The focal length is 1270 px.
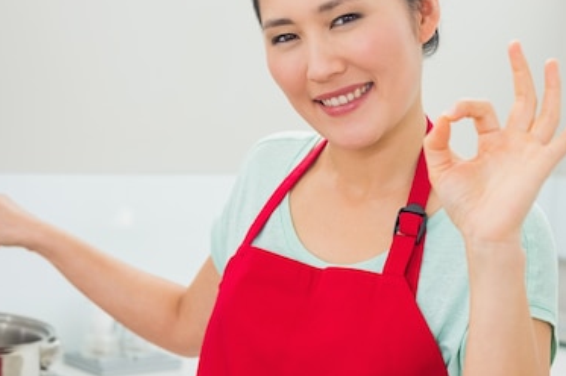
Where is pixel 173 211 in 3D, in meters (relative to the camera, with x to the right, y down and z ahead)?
(-0.22, 0.05, 2.52)

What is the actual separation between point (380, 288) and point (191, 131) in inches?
42.9

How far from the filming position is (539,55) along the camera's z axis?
3247 mm

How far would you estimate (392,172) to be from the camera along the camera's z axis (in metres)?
1.60

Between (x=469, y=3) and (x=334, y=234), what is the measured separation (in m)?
1.56

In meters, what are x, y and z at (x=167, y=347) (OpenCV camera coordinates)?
(-0.17, 0.24, 1.89)

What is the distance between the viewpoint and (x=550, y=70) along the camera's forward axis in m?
1.25

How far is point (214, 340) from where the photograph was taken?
161cm

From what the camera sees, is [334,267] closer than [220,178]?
Yes

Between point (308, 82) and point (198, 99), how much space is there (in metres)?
0.99

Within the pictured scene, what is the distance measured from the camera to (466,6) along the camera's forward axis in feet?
9.96

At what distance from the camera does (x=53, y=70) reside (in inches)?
90.0

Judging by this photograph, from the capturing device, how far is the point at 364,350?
1.47m

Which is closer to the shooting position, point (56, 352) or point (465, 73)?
point (56, 352)

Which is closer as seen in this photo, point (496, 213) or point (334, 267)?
point (496, 213)

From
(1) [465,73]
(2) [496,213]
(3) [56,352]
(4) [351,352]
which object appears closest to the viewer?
(2) [496,213]

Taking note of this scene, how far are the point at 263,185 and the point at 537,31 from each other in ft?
5.48

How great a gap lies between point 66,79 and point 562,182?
153 cm

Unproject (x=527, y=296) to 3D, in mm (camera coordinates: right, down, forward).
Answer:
(260, 115, 1361)

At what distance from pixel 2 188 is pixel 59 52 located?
266mm

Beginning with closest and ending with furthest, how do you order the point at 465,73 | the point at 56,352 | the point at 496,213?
the point at 496,213 → the point at 56,352 → the point at 465,73

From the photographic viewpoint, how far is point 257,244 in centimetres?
167

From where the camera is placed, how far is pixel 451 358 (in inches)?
57.2
